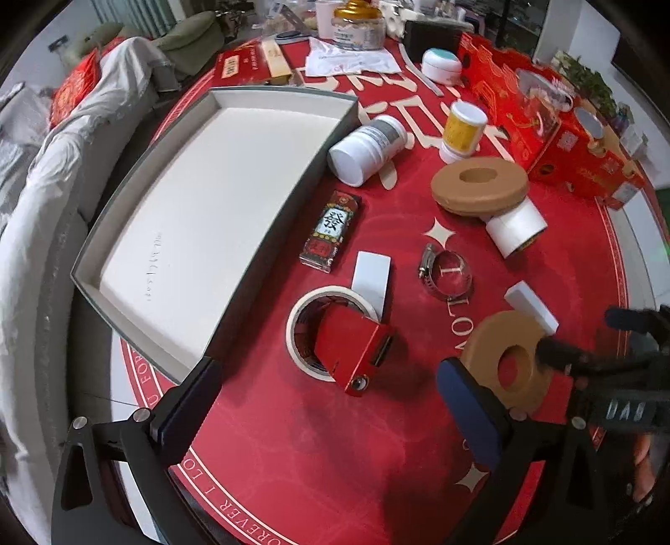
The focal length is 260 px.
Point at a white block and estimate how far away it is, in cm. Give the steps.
Location: (373, 277)
Endpoints: (351, 282), (388, 288)
Size in the image = √((388 − 351)² + (288 − 282)²) = 37 px
Real size ≈ 2.5 cm
Depth = focal length × real size ÷ size in the image = 260 × 2.5 ÷ 37 = 17.6 cm
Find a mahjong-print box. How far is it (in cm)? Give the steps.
Location: (331, 231)
Endpoints: (317, 224), (344, 237)
Size in the image = √((344 − 317)² + (237 − 224)²) = 30 px
Real size ≈ 2.3 cm
Depth = focal length × real size ÷ size in the image = 260 × 2.3 ÷ 30 = 19.9 cm
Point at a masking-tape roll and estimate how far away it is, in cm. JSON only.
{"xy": [302, 306], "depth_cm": 14.3}
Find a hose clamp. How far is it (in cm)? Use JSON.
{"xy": [448, 273], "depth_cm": 17.8}
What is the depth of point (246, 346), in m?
0.170
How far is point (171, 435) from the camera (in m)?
0.061
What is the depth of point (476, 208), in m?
0.149
